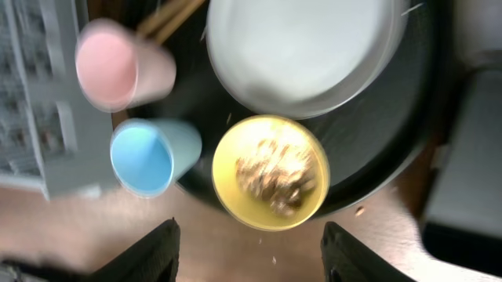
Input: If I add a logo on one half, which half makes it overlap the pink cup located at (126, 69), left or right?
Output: left
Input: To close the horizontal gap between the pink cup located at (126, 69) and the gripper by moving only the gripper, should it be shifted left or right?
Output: left
